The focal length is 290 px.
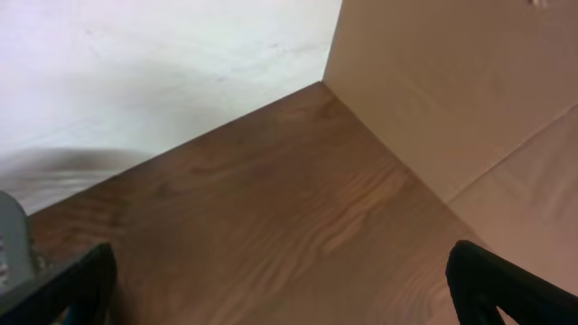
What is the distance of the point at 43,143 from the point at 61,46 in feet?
0.550

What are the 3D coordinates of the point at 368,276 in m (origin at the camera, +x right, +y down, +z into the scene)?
(0.143, 0.203, 0.513)

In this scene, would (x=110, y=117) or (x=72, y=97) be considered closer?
(x=72, y=97)

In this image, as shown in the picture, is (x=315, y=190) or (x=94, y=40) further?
(x=315, y=190)

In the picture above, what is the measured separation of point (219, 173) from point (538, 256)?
58.5cm

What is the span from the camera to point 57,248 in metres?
0.498

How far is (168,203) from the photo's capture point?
1.827 feet

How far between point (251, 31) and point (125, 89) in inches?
9.09

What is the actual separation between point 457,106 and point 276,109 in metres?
0.380

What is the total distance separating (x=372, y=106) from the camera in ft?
2.128

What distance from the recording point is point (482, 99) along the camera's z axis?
1.451 ft

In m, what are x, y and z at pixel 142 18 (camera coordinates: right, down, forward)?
(-0.192, -0.190, 0.387)

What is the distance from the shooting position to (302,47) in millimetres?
625

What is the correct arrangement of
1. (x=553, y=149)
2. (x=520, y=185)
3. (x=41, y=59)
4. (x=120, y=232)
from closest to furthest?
1. (x=41, y=59)
2. (x=553, y=149)
3. (x=520, y=185)
4. (x=120, y=232)

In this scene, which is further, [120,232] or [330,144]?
[330,144]

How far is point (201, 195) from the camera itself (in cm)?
57.1

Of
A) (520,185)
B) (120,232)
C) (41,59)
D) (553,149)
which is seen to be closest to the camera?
(41,59)

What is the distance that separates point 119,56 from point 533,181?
63.2 cm

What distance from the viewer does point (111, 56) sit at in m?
0.401

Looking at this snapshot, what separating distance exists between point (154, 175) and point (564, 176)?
26.48 inches

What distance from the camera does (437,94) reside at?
50.0 centimetres

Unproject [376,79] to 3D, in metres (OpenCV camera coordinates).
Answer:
(0.185, -0.168, 0.604)

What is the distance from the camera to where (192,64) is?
493mm
